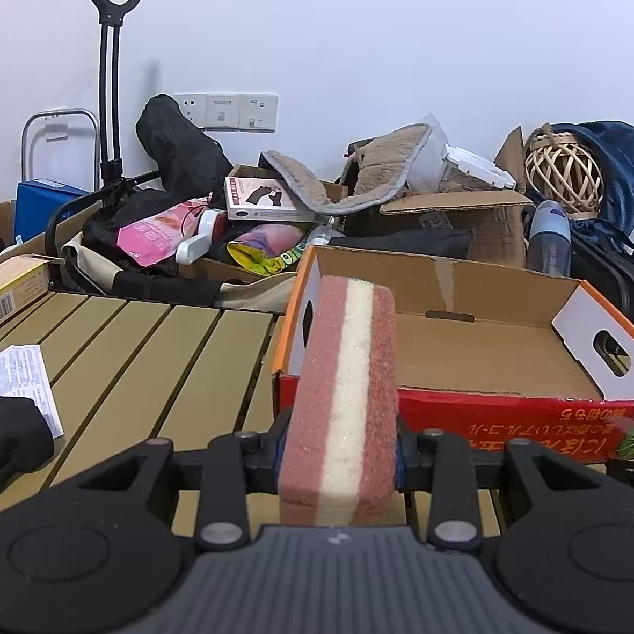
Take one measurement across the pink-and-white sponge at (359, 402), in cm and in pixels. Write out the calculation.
Physical size ≈ 2.9 cm
Edges: (295, 399), (396, 404)
Size in pixels = √((396 - 295)² + (404 - 399)²) = 101 px
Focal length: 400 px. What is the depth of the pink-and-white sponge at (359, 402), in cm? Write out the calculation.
Distance = focal length · physical size / size in pixels = 400 · 2.9 / 101 = 11.5 cm
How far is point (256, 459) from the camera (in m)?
0.09
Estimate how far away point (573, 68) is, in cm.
72.0
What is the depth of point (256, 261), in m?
0.52
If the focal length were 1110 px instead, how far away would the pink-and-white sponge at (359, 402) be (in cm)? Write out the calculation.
Distance = focal length · physical size / size in pixels = 1110 · 2.9 / 101 = 31.9 cm
